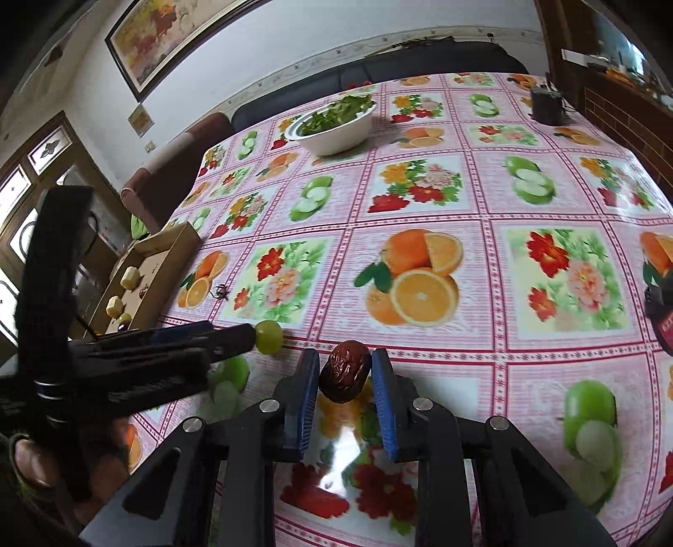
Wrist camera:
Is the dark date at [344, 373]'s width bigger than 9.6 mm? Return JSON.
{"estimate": true}

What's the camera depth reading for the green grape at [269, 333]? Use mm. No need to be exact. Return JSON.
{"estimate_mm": 171}

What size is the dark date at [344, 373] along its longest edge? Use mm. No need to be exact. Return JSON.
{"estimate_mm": 31}

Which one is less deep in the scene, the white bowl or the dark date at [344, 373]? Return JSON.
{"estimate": "dark date"}

